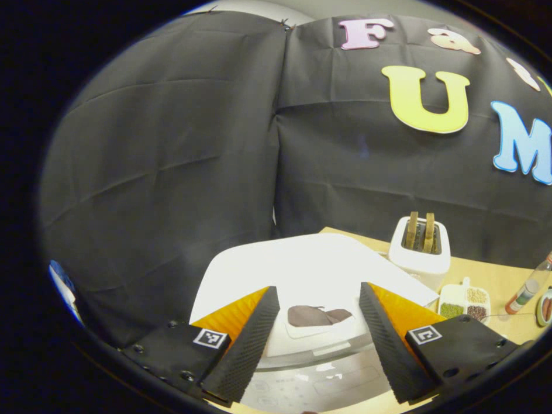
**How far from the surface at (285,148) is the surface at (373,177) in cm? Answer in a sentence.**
It's about 43.7 centimeters.

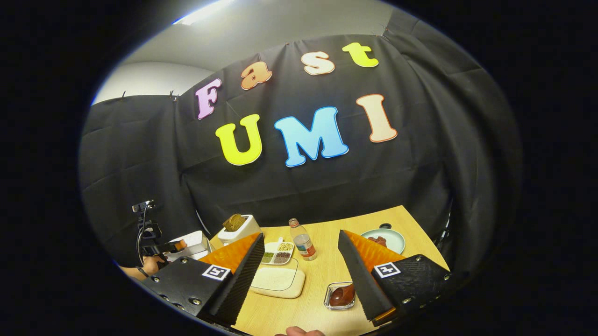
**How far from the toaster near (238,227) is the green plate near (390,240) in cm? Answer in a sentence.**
It's about 64.2 centimeters.

